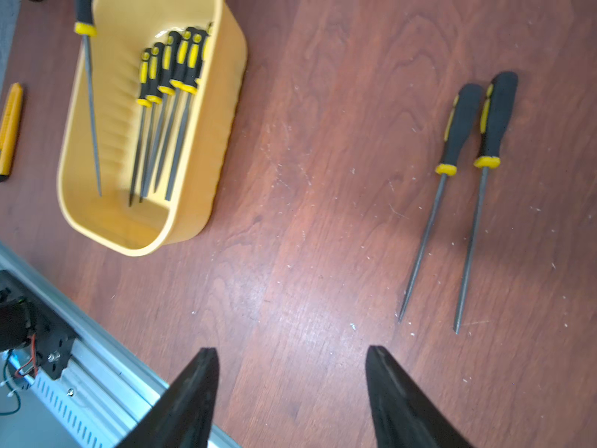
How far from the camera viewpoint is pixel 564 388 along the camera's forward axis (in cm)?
17.5

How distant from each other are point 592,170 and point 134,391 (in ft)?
1.544

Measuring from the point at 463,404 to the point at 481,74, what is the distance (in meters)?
0.232

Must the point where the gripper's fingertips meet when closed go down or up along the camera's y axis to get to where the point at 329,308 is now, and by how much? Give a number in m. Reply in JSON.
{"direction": "down", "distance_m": 0.021}

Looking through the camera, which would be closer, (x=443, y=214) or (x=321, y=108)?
(x=443, y=214)

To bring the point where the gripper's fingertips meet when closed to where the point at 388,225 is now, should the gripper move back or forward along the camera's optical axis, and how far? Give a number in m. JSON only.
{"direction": "forward", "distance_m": 0.114}

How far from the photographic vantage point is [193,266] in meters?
0.276

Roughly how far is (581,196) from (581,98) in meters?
0.062

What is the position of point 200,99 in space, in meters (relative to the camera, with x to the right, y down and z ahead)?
(-0.078, -0.093, 0.197)

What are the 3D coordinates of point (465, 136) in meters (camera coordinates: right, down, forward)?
(0.119, -0.058, 0.180)

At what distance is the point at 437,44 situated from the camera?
19.9cm

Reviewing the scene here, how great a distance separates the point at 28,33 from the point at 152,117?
1.119ft

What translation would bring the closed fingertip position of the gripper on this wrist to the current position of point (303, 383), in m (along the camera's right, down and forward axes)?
(0.006, 0.087, 0.137)

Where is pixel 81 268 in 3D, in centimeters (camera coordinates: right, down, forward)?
(-30.0, 5.8, 34.1)

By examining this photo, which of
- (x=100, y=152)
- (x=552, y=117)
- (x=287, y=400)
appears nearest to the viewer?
(x=552, y=117)

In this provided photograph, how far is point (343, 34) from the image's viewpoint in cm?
22.3

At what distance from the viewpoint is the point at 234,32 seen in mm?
218

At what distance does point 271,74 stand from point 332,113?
76 millimetres

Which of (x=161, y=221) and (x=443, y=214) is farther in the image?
(x=161, y=221)

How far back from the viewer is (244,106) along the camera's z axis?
0.838ft

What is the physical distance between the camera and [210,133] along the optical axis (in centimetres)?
22.2

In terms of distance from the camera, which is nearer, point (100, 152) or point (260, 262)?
point (260, 262)

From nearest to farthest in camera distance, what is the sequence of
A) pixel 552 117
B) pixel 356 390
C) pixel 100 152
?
pixel 552 117 → pixel 356 390 → pixel 100 152

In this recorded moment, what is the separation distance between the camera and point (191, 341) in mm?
276

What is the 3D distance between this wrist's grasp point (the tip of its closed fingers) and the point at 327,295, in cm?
13.4

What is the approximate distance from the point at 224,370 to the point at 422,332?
0.195 meters

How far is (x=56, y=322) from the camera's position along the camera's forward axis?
34.1cm
